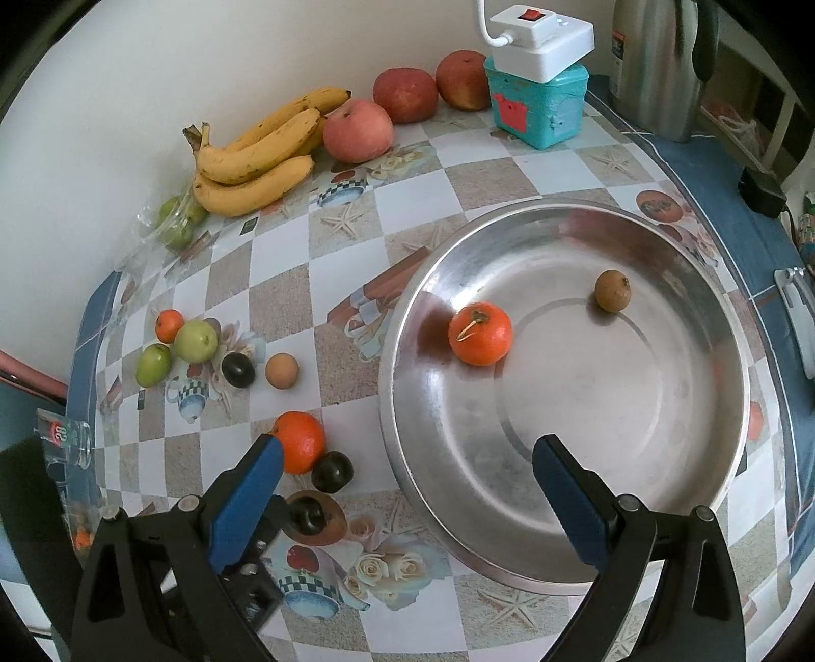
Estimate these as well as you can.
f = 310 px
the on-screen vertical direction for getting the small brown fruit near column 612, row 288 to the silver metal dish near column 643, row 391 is down
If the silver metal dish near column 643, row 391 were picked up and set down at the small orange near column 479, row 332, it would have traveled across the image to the left.
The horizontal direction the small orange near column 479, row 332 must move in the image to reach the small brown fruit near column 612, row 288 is right.
